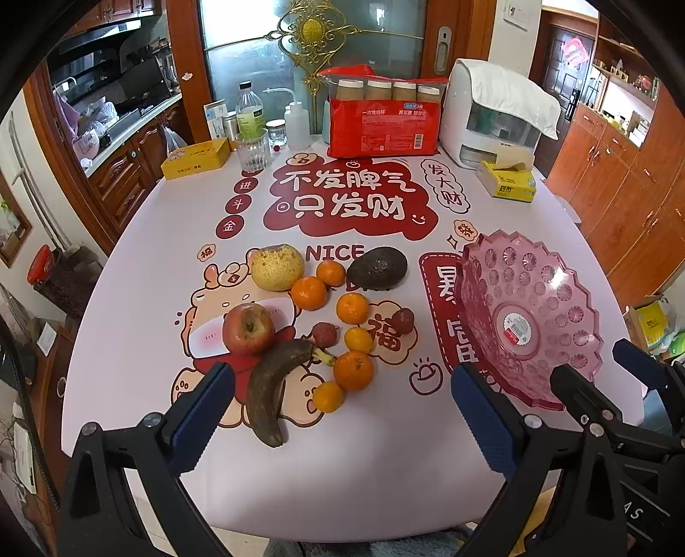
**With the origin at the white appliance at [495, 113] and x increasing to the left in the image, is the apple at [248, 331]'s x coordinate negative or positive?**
positive

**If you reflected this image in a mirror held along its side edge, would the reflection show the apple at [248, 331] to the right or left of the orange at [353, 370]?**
right

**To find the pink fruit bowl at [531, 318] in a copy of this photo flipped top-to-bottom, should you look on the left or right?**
right

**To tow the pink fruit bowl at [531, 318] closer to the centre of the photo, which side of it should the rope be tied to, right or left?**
left

